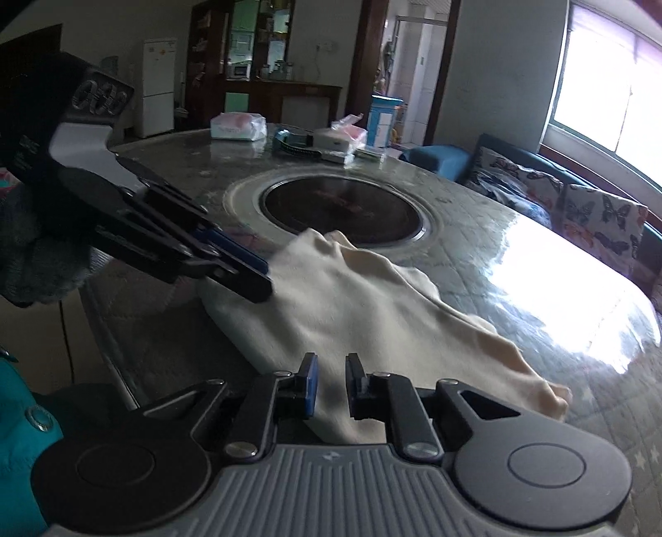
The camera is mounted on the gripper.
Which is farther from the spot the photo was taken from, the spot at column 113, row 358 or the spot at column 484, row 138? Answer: the spot at column 484, row 138
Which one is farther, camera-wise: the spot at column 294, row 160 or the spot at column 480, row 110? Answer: the spot at column 480, row 110
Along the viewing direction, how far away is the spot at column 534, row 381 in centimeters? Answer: 17.9 cm
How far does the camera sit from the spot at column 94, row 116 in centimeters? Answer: 13.0 cm
